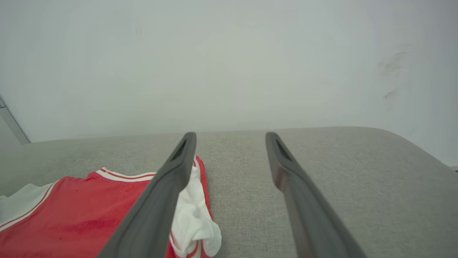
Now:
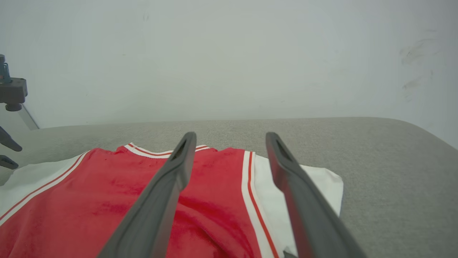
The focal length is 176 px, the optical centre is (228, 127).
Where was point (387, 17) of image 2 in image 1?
[365, 33]
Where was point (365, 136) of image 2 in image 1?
[346, 145]
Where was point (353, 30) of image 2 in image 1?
[334, 45]
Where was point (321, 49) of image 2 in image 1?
[305, 63]
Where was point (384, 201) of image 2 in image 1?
[361, 208]
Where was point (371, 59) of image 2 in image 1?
[352, 72]
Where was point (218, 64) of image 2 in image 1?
[209, 78]
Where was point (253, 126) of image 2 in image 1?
[242, 138]
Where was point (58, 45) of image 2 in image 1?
[52, 60]
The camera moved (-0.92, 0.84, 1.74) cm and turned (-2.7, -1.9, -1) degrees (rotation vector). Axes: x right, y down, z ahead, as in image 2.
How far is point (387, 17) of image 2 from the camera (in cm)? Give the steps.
Match in image 1: (365, 33)
Lens distortion: too large to triangulate
Depth: about 41.8 cm
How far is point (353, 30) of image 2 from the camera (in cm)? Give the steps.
Match in image 1: (334, 45)
Lens distortion: small
Without the rotation = (334, 45) rotated by (2.7, 1.9, 1) degrees = (346, 35)
Shift in x = 346 - 353 = -7 px, too small to triangulate
Depth: about 44.1 cm
